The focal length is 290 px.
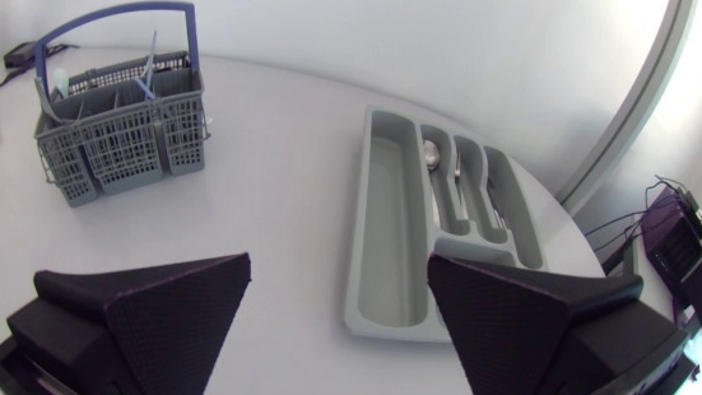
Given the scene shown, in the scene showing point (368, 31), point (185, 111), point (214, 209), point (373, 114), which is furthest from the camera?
point (368, 31)

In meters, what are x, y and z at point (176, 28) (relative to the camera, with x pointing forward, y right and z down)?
(0.545, -0.442, -0.427)

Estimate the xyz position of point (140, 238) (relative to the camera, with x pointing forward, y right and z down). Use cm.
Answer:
(26.0, -23.4, 4.9)

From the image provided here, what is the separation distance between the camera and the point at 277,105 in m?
0.504

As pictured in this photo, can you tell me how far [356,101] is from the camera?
1.933ft

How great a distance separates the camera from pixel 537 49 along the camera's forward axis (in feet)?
1.732

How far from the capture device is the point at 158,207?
11.59 inches

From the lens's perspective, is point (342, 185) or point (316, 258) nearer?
point (316, 258)

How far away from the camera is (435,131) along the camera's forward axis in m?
0.483

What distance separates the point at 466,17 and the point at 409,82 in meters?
0.212

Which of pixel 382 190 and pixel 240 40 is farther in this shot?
pixel 240 40

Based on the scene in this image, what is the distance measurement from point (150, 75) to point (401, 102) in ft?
1.754

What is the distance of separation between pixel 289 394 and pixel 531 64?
0.787 meters

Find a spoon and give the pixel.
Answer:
[432, 154]

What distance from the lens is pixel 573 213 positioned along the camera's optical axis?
0.545m

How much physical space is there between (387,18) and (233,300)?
62.4 centimetres

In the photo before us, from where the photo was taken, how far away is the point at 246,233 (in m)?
0.309

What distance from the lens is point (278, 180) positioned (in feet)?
1.242
